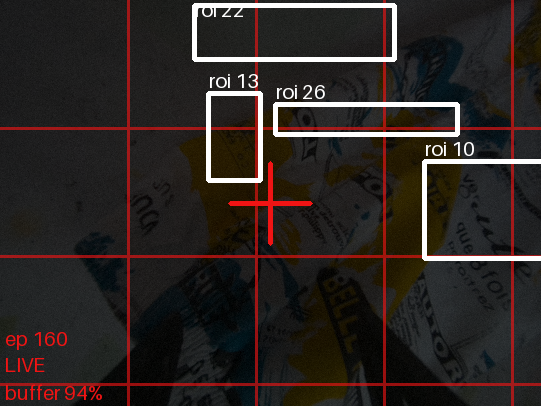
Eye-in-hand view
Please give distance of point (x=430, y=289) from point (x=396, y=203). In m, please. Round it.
0.08 m
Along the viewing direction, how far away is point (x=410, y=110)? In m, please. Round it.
0.15 m
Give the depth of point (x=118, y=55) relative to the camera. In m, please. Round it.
0.12 m
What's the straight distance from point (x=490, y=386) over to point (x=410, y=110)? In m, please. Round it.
0.31 m
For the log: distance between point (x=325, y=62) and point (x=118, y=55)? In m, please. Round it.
0.13 m
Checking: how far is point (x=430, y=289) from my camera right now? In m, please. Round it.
0.16 m
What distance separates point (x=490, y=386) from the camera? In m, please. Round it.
0.26 m
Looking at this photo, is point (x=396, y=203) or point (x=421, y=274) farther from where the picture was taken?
point (x=421, y=274)
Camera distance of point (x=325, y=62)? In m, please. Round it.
0.16 m
